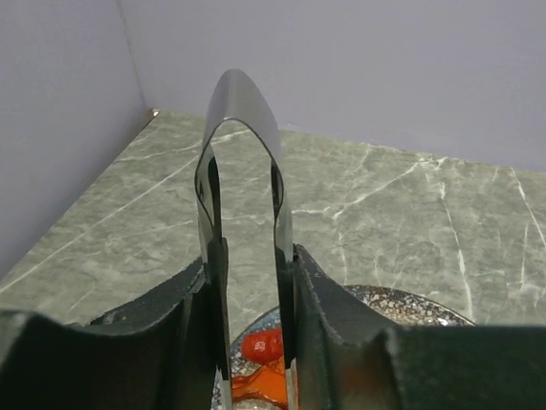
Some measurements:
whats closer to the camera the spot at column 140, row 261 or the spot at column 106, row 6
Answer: spot at column 140, row 261
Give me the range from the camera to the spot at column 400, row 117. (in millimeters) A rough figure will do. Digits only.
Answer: 511
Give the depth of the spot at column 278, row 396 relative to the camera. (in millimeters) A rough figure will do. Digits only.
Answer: 277
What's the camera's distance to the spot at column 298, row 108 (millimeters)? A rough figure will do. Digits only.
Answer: 552
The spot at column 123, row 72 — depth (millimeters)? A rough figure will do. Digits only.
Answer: 569
